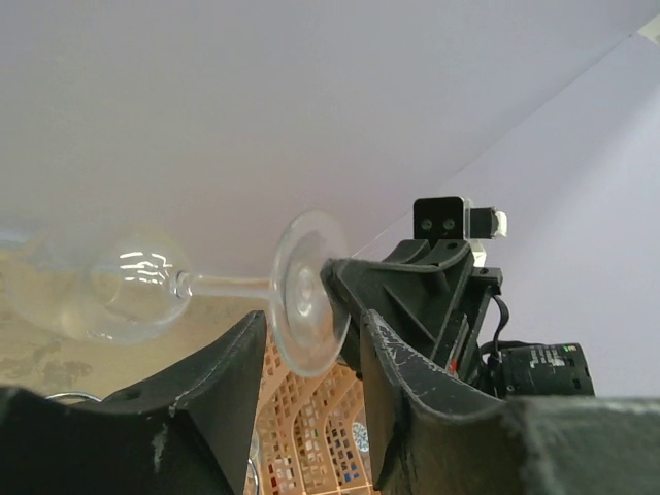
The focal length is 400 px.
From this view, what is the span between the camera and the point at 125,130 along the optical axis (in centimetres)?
53.9

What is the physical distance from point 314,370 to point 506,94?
0.744m

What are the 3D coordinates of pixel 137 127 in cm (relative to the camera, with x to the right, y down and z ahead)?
(-26.9, -16.8, 54.2)

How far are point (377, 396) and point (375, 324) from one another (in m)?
0.040

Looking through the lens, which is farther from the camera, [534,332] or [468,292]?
[534,332]

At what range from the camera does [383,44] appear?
0.569 m

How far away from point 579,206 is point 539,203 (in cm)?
6.7

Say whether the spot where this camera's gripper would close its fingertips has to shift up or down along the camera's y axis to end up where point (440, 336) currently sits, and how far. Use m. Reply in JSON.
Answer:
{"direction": "down", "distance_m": 0.022}

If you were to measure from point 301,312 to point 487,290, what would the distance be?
0.141 metres

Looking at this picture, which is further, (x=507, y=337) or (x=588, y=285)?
(x=507, y=337)

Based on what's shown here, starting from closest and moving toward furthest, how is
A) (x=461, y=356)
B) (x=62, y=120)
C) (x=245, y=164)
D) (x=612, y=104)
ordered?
(x=461, y=356)
(x=62, y=120)
(x=245, y=164)
(x=612, y=104)

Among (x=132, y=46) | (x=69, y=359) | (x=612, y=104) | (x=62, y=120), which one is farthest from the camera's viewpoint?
(x=612, y=104)

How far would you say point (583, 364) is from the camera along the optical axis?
262 millimetres

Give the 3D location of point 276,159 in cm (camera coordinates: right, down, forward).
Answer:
(-9.8, -15.4, 67.6)

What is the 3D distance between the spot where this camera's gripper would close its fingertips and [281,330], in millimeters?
15

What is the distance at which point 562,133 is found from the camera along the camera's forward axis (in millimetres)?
768

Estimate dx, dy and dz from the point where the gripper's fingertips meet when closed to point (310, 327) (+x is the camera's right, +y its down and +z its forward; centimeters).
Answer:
(-0.2, 0.7, 2.1)

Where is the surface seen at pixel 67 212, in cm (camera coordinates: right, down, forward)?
(-41.1, -5.9, 61.0)

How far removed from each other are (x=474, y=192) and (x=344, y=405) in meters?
0.517

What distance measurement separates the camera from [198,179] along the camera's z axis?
0.651 m

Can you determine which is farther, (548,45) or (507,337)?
(507,337)

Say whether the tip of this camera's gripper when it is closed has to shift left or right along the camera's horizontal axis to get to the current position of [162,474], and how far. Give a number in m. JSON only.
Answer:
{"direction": "left", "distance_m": 0.017}

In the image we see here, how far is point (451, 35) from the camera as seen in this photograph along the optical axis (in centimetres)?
59.3

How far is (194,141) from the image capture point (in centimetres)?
59.2

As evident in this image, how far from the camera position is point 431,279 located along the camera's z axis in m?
0.233

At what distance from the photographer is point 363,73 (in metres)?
0.597

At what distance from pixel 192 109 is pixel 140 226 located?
0.244 meters
